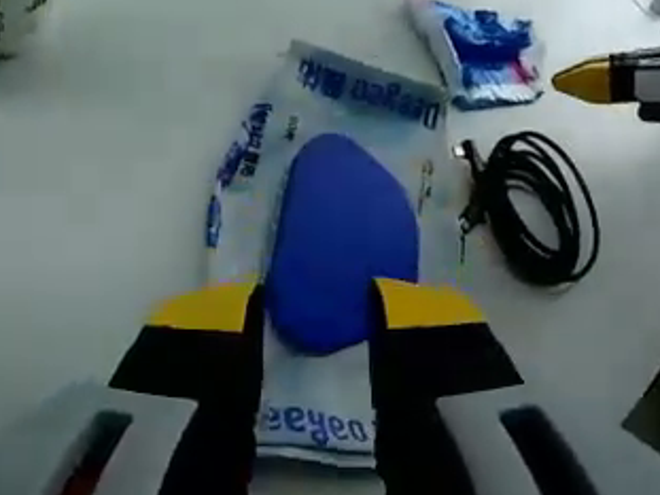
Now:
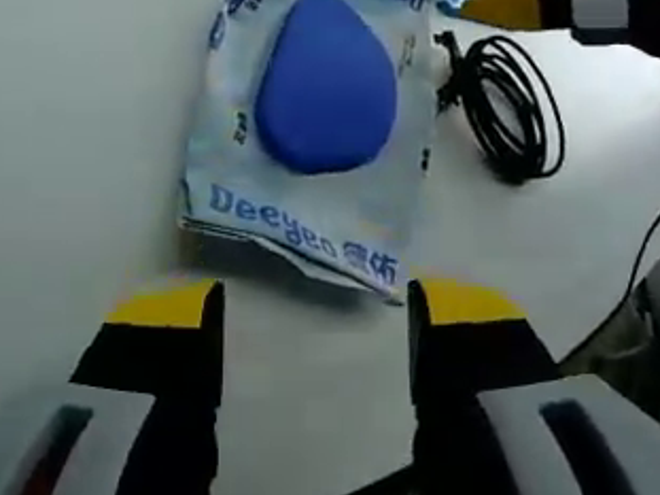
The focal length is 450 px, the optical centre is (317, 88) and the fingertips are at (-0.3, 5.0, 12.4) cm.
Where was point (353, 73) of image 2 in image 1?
[368, 223]
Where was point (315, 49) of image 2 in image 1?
[324, 207]
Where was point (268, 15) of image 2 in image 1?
[268, 176]
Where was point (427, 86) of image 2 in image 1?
[450, 214]
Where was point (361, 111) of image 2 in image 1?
[381, 271]
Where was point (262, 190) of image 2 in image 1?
[284, 386]
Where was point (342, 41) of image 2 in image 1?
[353, 188]
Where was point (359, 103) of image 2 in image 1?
[379, 257]
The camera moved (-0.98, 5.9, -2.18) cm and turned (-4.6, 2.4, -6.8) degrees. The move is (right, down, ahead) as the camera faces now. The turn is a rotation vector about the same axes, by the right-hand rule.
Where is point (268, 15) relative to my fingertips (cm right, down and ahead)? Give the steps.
Same point in image 1: (268, 176)
Lens distortion: small
Corrected for the turn = (268, 176) rotated by (4.6, -2.4, 6.8) degrees = (242, 132)
Disparity in y = 132 - 15 = 117 px
Pixels from centre = 132 - 88 = 44 px
Depth = (focal length * move down - pixels from centre * move ahead) / disparity = (450 * 5.9 - 44 * (-2.18)) / 117 = (2655 - (-95.92)) / 117 = 2750.92 / 117 = 23.5 cm
Right of the camera = (x - centre x) * depth / focal length = (268 - 317) * 23.5 / 450 = -2.6 cm
Down from the camera = (y - centre y) * depth / focal length = (15 - 88) * 23.5 / 450 = -3.8 cm
Offset = (right, down, depth) - fingertips = (-2.6, -3.8, 23.5) - (-0.3, 5.0, 12.4) = (-2.3, -8.8, 11.1) cm
Would closing now pinch that exact spot? no
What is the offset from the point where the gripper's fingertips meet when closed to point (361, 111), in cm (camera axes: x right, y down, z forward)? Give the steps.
Same point in image 1: (381, 271)
Lens distortion: too large to triangulate
Estimated depth ~ 22.1 cm
Right of the camera = (x - centre x) * depth / focal length = (361 - 317) * 22.1 / 450 = 2.2 cm
Down from the camera = (y - centre y) * depth / focal length = (111 - 88) * 22.1 / 450 = 1.1 cm
Offset = (right, down, depth) - fingertips = (2.2, 1.1, 22.1) - (-0.3, 5.0, 12.4) = (2.5, -3.9, 9.7) cm
Would closing now pinch that exact spot? no
